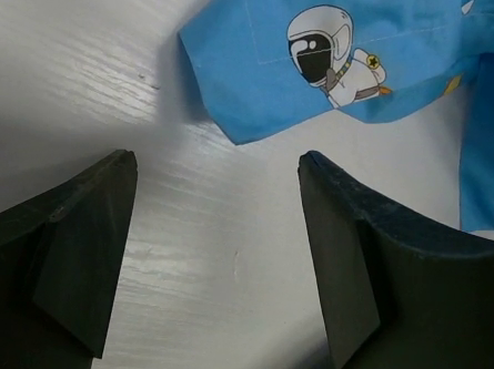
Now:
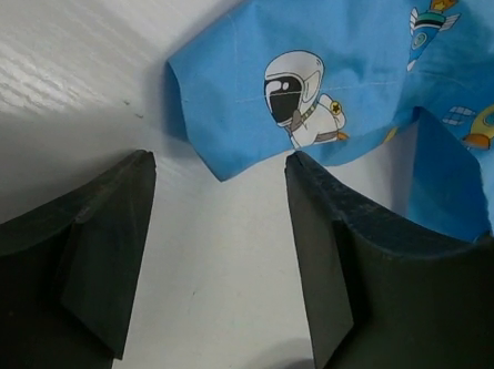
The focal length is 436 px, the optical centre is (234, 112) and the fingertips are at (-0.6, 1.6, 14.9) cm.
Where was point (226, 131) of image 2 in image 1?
[251, 96]
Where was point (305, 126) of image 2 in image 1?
[342, 84]
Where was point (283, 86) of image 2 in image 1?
[310, 45]
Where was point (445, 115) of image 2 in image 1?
out of view
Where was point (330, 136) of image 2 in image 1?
[371, 92]
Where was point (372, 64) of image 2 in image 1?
[411, 11]
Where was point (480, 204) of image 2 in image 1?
out of view
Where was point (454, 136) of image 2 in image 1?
out of view
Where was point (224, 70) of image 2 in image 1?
[239, 35]
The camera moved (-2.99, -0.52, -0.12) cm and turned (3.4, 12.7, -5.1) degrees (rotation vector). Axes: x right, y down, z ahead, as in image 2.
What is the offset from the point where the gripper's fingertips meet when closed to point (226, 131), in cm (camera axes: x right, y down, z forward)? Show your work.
Match in image 1: (251, 96)
Lens distortion: small
Without the rotation = (251, 96) rotated by (-3.4, -12.7, 5.1) degrees = (154, 119)
Shift in x = 154 - 226 = -72 px
Pixels from centre = 154 - 234 = -80 px
Depth = (focal length · move right - pixels from centre · move ahead) / shift = (436 · (-2.99) - (-80) · (-0.12)) / (-72) = (-1303.64 - 9.6) / (-72) = -1313.24 / (-72) = 18.2 cm
Right of the camera = (x - centre x) · depth / focal length = (226 - 234) · 18.2 / 436 = -0.3 cm
Down from the camera = (y - centre y) · depth / focal length = (131 - 112) · 18.2 / 436 = 0.8 cm
Offset = (right, down, depth) - fingertips = (-0.3, 0.8, 18.2) - (-0.6, 1.6, 14.9) = (0.3, -0.8, 3.3) cm
Between the fingers? no
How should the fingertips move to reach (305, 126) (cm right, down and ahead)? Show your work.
Match in image 1: (342, 84)
Lens distortion: small
Without the rotation = (342, 84) rotated by (-3.4, -12.7, 5.1) degrees = (244, 116)
Shift in x = 244 - 305 = -61 px
Pixels from centre = 244 - 234 = 10 px
Depth = (focal length · move right - pixels from centre · move ahead) / shift = (436 · (-2.99) - 10 · (-0.12)) / (-61) = (-1303.64 - (-1.2)) / (-61) = -1302.44 / (-61) = 21.4 cm
Right of the camera = (x - centre x) · depth / focal length = (305 - 234) · 21.4 / 436 = 3.5 cm
Down from the camera = (y - centre y) · depth / focal length = (126 - 112) · 21.4 / 436 = 0.7 cm
Offset = (right, down, depth) - fingertips = (3.5, 0.7, 21.4) - (-0.6, 1.6, 14.9) = (4.1, -0.9, 6.5) cm
Between the fingers? no
